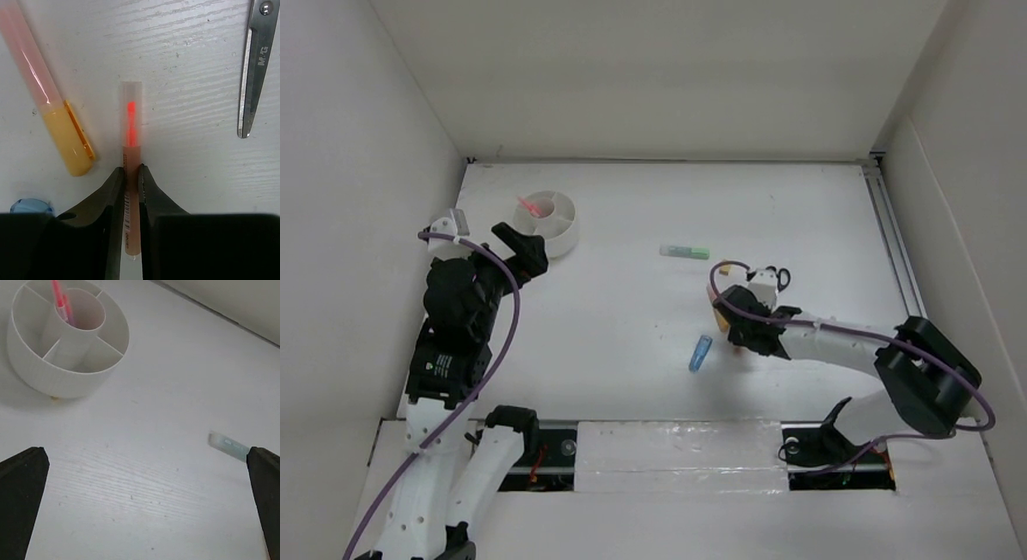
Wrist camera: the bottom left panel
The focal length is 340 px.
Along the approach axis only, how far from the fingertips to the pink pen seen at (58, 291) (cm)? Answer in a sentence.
The along-axis distance from the fingertips to the pink pen seen at (58, 291) works out to 26.6 cm.
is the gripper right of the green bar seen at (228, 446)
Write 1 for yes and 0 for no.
0
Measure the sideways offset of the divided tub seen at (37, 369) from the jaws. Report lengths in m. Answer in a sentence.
The side-to-side move that centers the gripper on the divided tub seen at (37, 369) is 0.138 m to the left.
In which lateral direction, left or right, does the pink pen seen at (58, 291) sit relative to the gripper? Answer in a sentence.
The pink pen seen at (58, 291) is positioned to the gripper's left.
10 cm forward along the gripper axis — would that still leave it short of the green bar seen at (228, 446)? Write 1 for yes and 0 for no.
1
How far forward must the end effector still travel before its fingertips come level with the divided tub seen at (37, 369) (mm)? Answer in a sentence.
Looking down the gripper's axis, the fingertips are behind the divided tub seen at (37, 369) by 210 mm.
